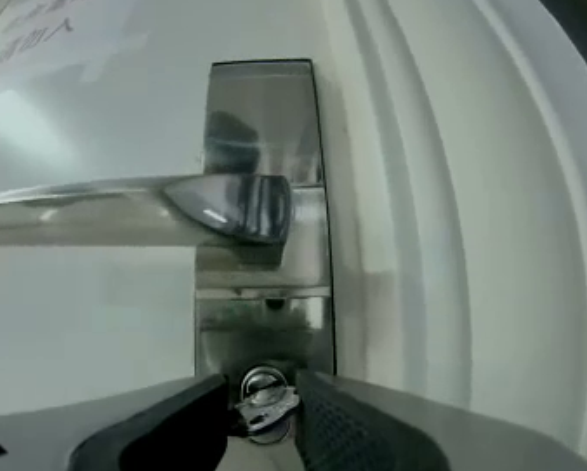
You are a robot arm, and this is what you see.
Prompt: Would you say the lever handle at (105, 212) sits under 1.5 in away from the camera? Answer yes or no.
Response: no

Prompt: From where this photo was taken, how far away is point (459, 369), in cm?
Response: 9.2 cm

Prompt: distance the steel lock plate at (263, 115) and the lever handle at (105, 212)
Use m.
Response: 0.110 m

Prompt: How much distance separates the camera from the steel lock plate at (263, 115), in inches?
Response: 5.8 in

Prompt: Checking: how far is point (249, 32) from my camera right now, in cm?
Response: 17.3 cm

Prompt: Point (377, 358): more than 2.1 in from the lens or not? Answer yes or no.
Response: yes

